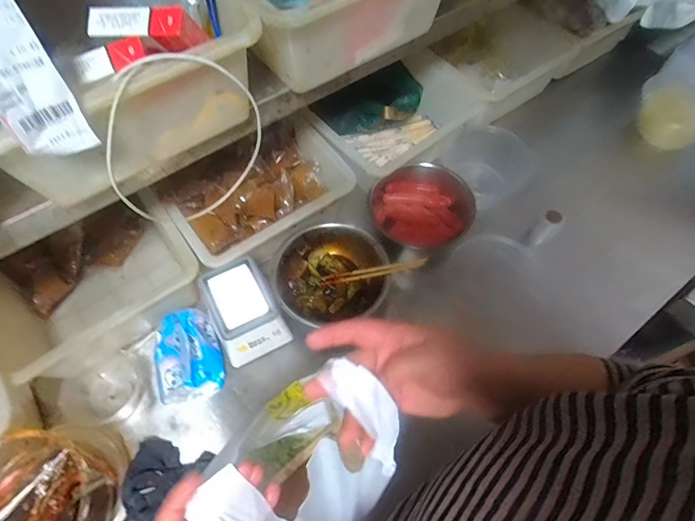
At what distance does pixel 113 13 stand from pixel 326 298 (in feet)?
1.502

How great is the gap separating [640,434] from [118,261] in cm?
75.6

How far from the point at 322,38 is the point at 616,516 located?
1.575 ft

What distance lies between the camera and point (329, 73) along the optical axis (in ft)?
1.672

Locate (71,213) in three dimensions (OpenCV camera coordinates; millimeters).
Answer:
(-298, -51, 448)

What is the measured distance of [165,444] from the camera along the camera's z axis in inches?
23.19

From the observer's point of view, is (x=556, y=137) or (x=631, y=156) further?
(x=556, y=137)

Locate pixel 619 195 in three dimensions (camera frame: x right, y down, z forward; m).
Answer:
(0.609, -0.146, 0.929)

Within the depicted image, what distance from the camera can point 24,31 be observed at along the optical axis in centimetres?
28.7

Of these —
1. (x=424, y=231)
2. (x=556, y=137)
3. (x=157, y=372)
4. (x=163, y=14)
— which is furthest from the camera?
(x=556, y=137)

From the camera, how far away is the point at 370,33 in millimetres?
496

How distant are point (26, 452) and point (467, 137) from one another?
875 millimetres

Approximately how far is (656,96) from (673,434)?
3.038 feet

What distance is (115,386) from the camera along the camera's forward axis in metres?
0.630

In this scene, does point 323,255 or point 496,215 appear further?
point 496,215

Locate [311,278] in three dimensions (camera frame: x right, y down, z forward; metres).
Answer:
(-0.061, 0.030, 0.705)

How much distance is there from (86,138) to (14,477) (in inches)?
16.47

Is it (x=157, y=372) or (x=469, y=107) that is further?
(x=469, y=107)

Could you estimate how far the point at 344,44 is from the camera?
487 millimetres

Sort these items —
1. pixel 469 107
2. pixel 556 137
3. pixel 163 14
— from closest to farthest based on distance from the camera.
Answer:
pixel 163 14 < pixel 469 107 < pixel 556 137

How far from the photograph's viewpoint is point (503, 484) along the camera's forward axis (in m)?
0.292

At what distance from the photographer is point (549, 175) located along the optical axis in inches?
35.69

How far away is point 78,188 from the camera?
40.9 centimetres
